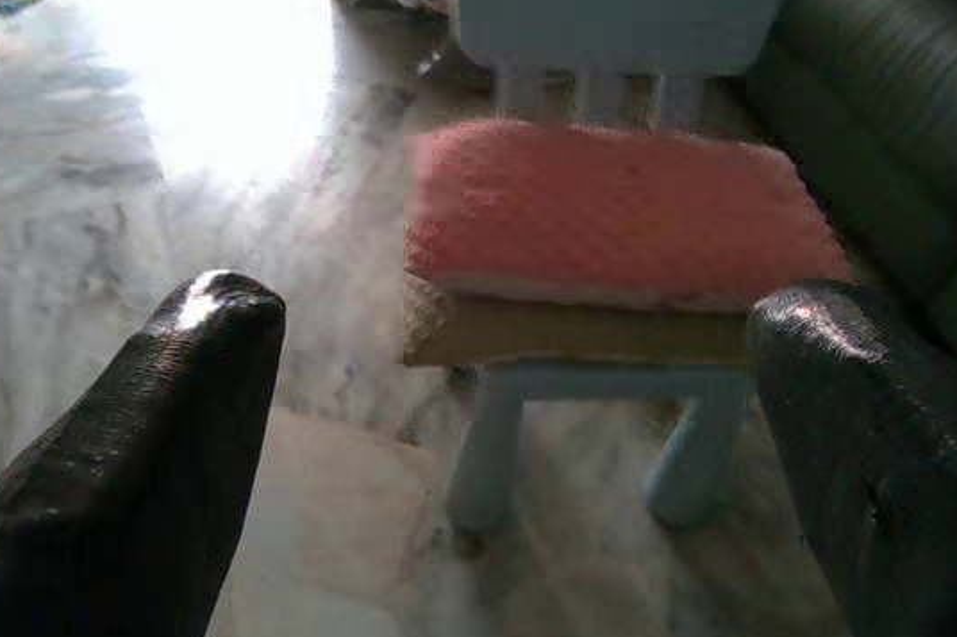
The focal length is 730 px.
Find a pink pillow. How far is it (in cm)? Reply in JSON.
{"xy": [525, 211], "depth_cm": 67.4}
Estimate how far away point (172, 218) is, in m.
1.267
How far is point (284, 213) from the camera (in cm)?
130.0
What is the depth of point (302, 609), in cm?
82.3
